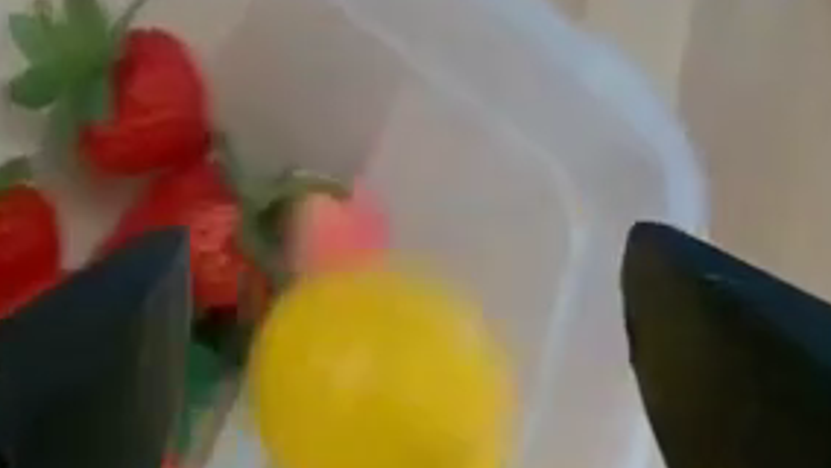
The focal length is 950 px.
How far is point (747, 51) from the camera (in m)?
0.348
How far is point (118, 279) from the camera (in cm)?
8.9
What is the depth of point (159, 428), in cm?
9.5
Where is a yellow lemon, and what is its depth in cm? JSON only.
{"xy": [378, 390], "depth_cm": 16.5}
